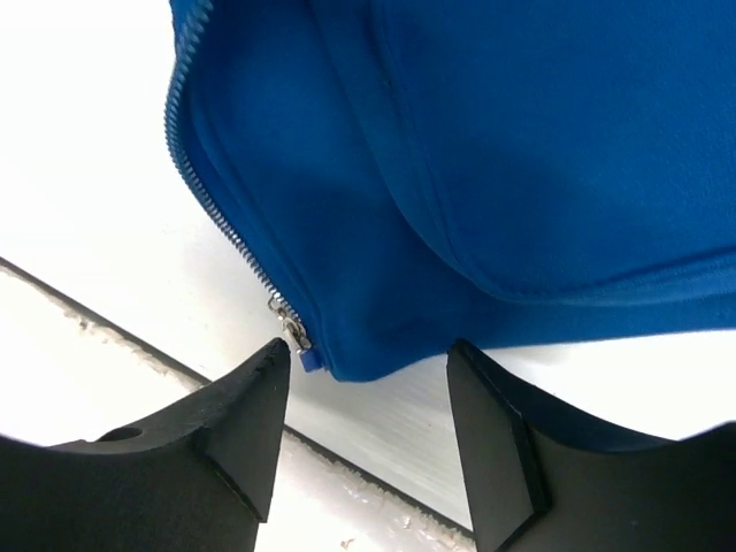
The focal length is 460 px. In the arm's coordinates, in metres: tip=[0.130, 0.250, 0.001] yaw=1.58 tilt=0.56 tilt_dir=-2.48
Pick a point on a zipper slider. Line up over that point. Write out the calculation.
Zipper slider: at (292, 327)
Where the gripper would land: (362, 346)
Gap right in the picture ≈ -0.028 m
Gap up in the picture ≈ 0.000 m
Picture right, in the arm's axes = (cos(yaw), sin(yaw)) = (cos(1.58), sin(1.58)) = (-0.009, 1.000)
Picture up, in the arm's axes = (-sin(yaw), cos(yaw)) = (-1.000, -0.009)
Move = gap right × picture right + gap up × picture up = -0.028 × (-0.009, 1.000) + 0.000 × (-1.000, -0.009) = (0.000, -0.028) m
Goal = tip + move = (0.130, 0.250) + (0.000, -0.028) = (0.130, 0.222) m
Distance to move = √(0.000² + (-0.028)²) = 0.028 m
Already lined up (within 0.02 m)? 0.028 ≥ 0.02, so no
